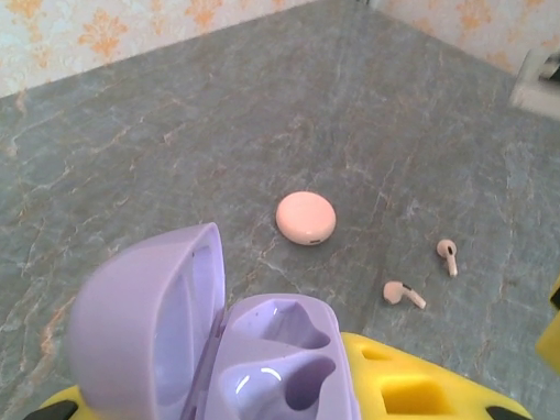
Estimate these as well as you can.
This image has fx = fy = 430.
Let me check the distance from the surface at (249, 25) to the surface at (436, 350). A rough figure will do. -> About 50 centimetres.
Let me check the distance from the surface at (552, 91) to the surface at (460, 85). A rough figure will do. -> About 46 centimetres.
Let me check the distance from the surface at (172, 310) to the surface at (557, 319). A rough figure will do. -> About 16 centimetres.
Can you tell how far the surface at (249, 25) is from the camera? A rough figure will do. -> About 61 centimetres from the camera.
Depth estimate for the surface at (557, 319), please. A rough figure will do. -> About 16 centimetres.
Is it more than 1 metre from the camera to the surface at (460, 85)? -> No
